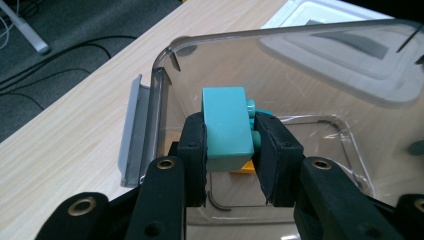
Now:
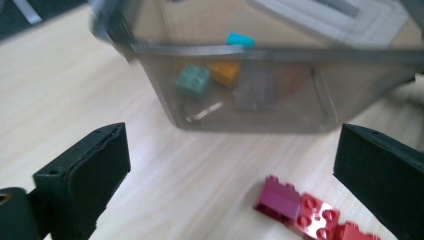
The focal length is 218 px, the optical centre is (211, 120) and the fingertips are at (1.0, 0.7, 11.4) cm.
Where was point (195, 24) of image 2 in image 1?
[209, 82]
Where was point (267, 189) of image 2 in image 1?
out of view
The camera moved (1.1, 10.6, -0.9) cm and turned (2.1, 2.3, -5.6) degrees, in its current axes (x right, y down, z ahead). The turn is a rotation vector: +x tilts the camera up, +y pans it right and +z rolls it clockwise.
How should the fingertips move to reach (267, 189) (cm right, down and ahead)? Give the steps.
Same point in image 1: out of view, so can't triangulate
Depth ≈ 17.9 cm
Right of the camera = (x - centre x) × depth / focal length = (267 - 211) × 17.9 / 218 = 4.6 cm
Down from the camera = (y - centre y) × depth / focal length = (189 - 120) × 17.9 / 218 = 5.7 cm
Offset = (right, down, depth) - fingertips = (4.6, 5.7, 17.9) - (1.0, 0.7, 11.4) = (3.6, 5.0, 6.5) cm
Is that point where the fingertips would close? no
